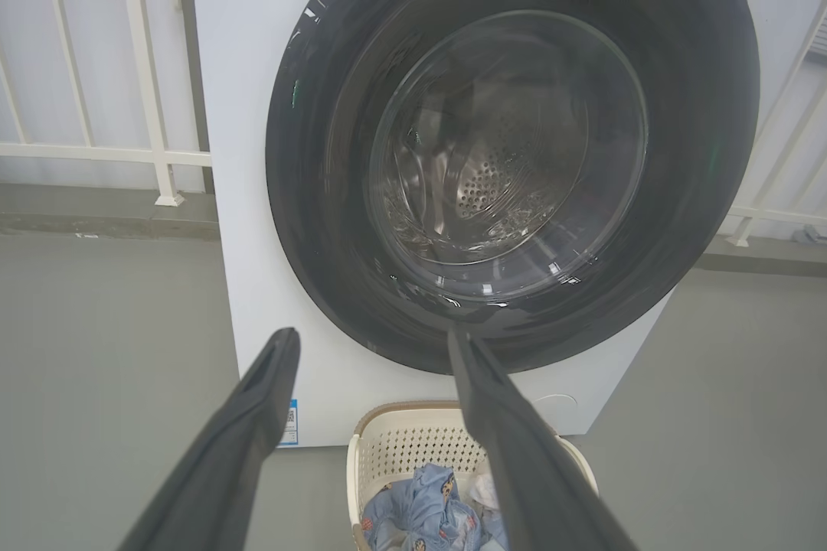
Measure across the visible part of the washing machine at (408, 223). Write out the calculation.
Physical size ≈ 52.7 cm
Edges: (220, 223), (720, 223)
Size in the image = 720 - 220 = 500 px
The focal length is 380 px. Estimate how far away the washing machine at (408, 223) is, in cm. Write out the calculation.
Distance from the camera = focal length · physical size / size in the image = 380 · 52.7 / 500 = 40.1 cm
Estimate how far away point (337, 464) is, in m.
0.577
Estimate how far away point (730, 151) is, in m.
0.360
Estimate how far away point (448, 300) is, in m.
0.458
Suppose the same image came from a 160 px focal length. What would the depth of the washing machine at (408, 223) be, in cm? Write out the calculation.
Distance from the camera = focal length · physical size / size in the image = 160 · 52.7 / 500 = 16.9 cm
